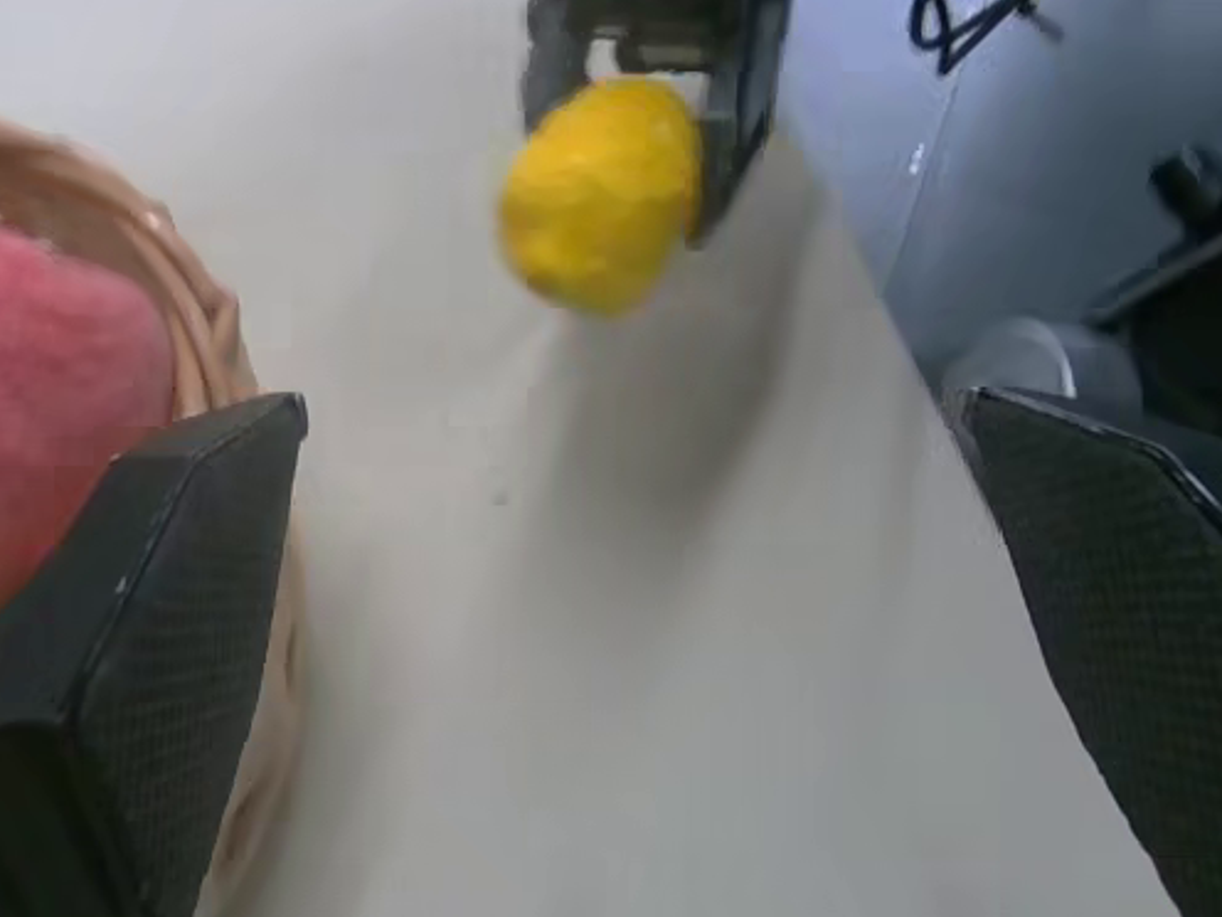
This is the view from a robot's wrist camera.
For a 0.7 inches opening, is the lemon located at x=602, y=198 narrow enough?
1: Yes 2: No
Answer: 2: No
